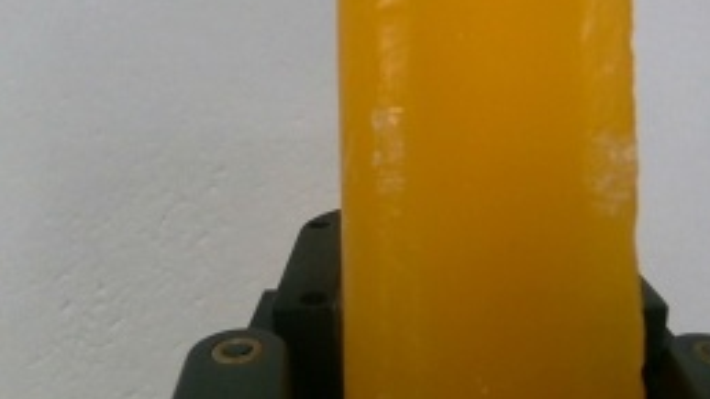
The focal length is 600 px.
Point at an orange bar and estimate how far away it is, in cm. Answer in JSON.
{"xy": [496, 323], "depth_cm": 7.1}
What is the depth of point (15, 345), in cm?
14.2
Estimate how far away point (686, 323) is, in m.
0.158
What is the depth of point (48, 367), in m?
0.143
